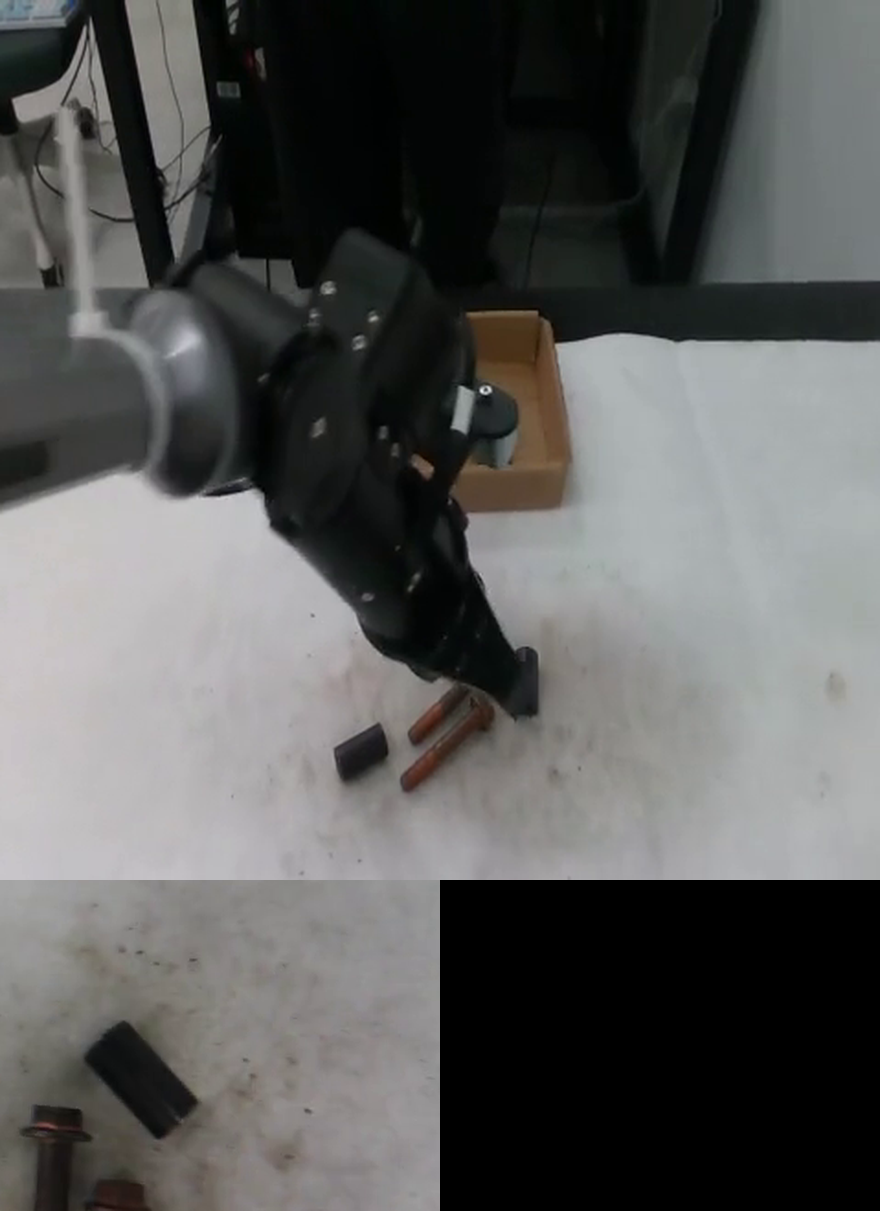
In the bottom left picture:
Guess how far the sleeve near x=142, y=1080 is from the lens.
Options: 32.9 cm | 18.6 cm
=> 18.6 cm
Looking at the picture, what's the actual width of the sleeve near x=142, y=1080, in centimetres?
=> 1.7 cm
Could you tell me how long the sleeve near x=142, y=1080 is in the real world?
Options: 3.5 cm | 1.6 cm
=> 3.5 cm
